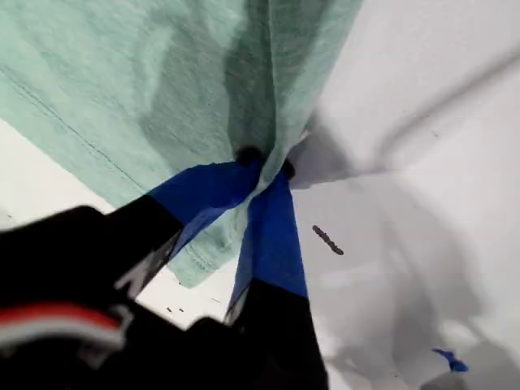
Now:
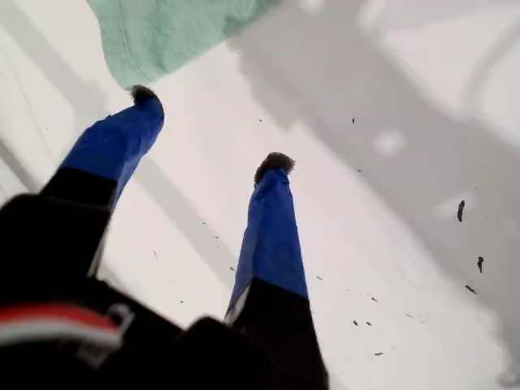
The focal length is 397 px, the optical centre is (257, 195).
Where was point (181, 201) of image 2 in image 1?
out of view
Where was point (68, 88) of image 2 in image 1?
out of view
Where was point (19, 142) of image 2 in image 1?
out of view
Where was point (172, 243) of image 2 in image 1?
out of view
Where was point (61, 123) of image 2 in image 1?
out of view
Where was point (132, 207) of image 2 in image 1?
out of view
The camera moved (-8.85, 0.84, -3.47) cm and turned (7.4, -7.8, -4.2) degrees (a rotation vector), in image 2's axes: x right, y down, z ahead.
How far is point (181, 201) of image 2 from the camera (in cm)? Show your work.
Same point in image 1: out of view, so can't triangulate
Estimated depth ≈ 28.6 cm
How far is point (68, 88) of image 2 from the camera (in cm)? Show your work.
Same point in image 1: out of view, so can't triangulate
Estimated depth ≈ 27.5 cm
